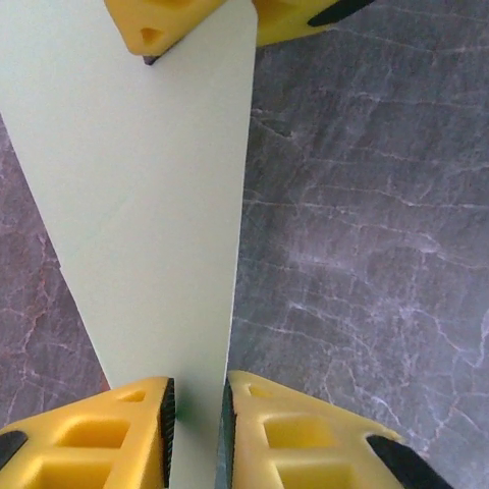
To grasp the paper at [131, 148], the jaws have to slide left.
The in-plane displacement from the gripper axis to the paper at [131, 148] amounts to 1.8cm to the left and 4.7cm up.
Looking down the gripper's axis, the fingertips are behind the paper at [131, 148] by 4.8cm.
